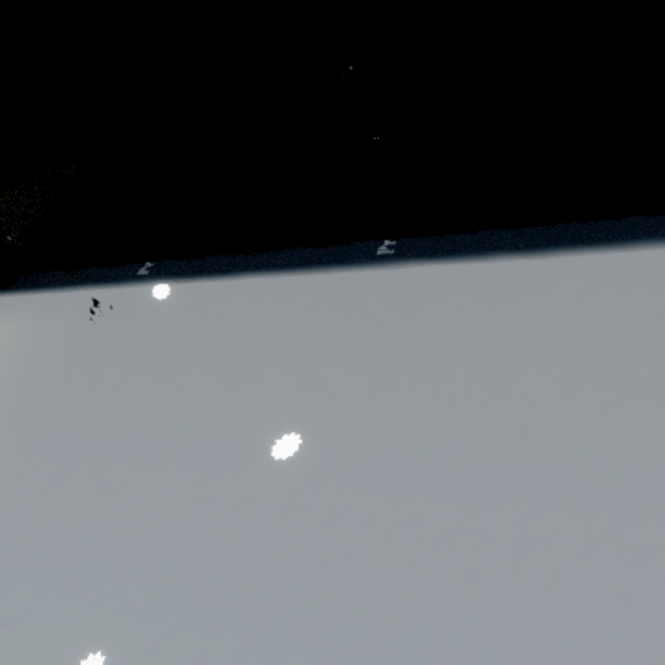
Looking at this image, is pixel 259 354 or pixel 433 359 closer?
pixel 433 359

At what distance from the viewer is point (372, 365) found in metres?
4.03

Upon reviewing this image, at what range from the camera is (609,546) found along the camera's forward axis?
287 centimetres

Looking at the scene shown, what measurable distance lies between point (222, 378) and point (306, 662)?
2.04m

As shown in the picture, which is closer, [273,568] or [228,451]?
[273,568]

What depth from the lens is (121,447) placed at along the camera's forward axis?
4257mm

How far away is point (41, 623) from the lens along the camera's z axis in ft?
11.5

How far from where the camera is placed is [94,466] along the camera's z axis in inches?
166

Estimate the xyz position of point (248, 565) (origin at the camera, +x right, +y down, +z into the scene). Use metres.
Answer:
(-0.48, 1.28, 3.36)

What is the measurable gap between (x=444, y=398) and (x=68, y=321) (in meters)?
3.86

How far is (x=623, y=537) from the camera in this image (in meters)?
2.88

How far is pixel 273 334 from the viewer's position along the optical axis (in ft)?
14.9

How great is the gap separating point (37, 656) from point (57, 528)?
0.79 meters

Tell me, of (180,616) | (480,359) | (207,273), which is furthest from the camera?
(207,273)

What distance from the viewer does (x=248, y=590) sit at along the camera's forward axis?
3.25m

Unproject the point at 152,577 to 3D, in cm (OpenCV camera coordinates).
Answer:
(-105, 141, 348)

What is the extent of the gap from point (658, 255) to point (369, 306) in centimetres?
193

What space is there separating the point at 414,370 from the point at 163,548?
189 centimetres

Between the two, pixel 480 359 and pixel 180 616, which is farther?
pixel 480 359

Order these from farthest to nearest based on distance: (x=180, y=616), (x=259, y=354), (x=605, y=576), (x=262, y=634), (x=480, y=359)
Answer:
(x=259, y=354)
(x=480, y=359)
(x=180, y=616)
(x=262, y=634)
(x=605, y=576)

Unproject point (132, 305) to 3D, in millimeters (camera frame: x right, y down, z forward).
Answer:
(-1910, -266, 5460)

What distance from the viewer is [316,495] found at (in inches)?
138

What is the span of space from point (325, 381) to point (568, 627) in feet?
6.41
